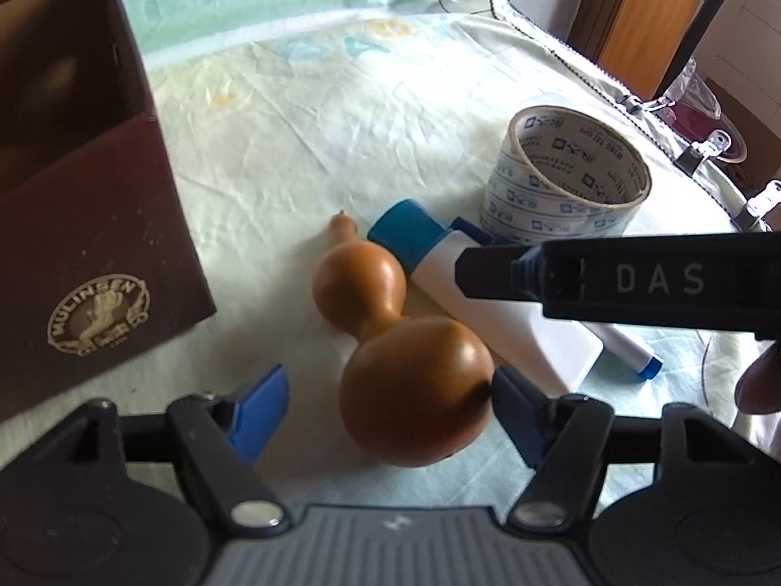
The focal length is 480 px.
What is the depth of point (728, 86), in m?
1.483
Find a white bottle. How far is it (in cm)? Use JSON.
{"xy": [553, 353], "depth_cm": 20.7}
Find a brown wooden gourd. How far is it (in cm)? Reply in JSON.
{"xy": [416, 379], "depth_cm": 13.3}
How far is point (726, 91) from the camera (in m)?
1.496
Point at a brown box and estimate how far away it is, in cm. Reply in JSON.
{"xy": [15, 139], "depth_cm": 24.7}
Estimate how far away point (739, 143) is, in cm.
102.0
